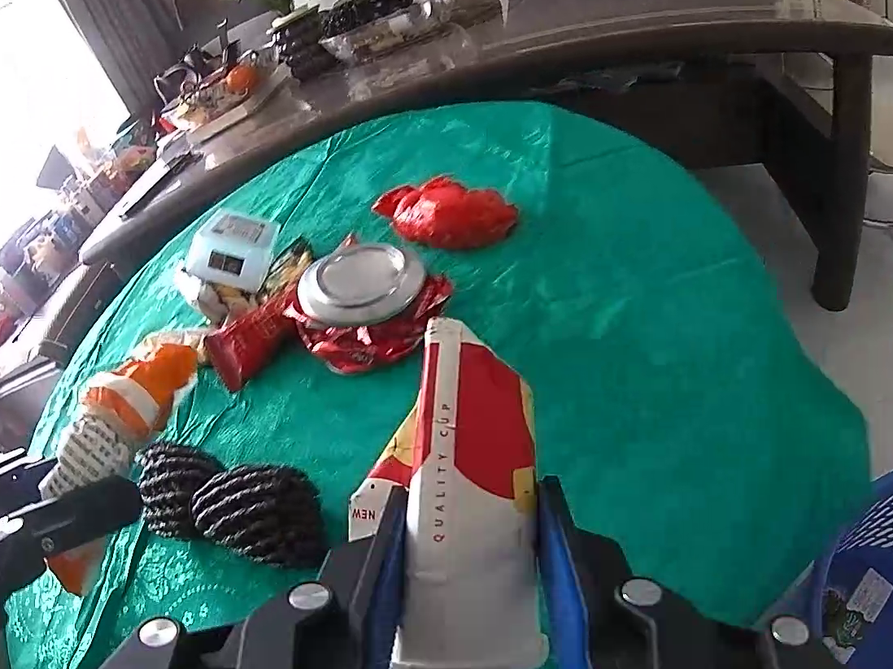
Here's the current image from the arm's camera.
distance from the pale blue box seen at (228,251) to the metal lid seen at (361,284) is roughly 14.6 centimeters
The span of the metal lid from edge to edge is 6.7 centimeters.
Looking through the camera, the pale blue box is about 31.7 centimeters away.
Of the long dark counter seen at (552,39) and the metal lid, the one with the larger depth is the long dark counter.
